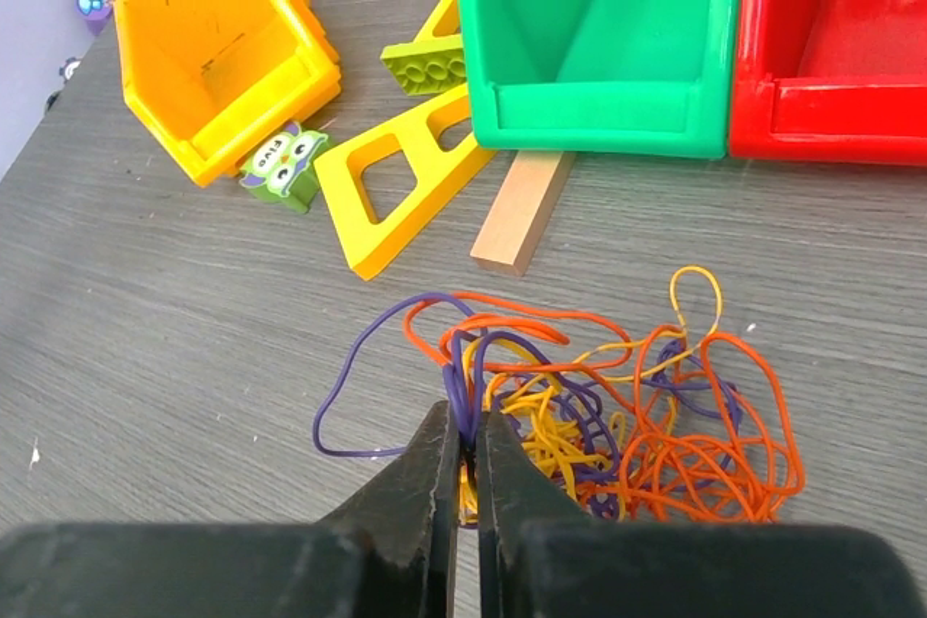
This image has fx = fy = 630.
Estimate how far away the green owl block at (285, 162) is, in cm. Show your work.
Physical size: about 5.1 cm
Endpoints: (271, 201), (300, 127)
Size in pixels = sqrt((300 - 271)^2 + (201 - 127)^2) = 79 px
Distance = focal length * physical size / size in pixels = 630 * 5.1 / 79 = 40.7 cm
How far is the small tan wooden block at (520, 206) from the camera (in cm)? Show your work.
Physical size: about 2.8 cm
Endpoints: (496, 196), (547, 218)
Size in pixels = sqrt((547 - 496)^2 + (218 - 196)^2) = 56 px
Distance = focal length * physical size / size in pixels = 630 * 2.8 / 56 = 31.5 cm
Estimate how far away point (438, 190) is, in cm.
33.2
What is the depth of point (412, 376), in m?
0.306
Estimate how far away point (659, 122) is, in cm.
25.6
